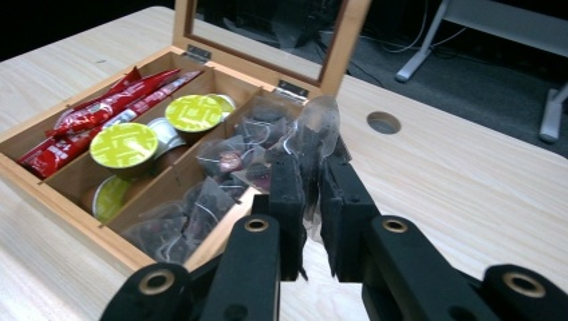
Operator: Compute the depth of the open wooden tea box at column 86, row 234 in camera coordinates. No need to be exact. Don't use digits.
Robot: Two hundred millimetres.
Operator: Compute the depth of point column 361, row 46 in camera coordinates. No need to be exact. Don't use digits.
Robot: One thousand nine hundred fifteen millimetres.
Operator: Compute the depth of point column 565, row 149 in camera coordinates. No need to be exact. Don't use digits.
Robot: One thousand three hundred fifty-nine millimetres.
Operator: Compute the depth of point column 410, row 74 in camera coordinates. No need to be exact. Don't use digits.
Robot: One thousand six hundred forty-seven millimetres.
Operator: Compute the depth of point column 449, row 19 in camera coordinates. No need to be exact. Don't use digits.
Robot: One thousand six hundred thirty-five millimetres.
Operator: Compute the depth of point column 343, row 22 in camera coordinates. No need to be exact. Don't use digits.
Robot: Two hundred eighty-three millimetres.
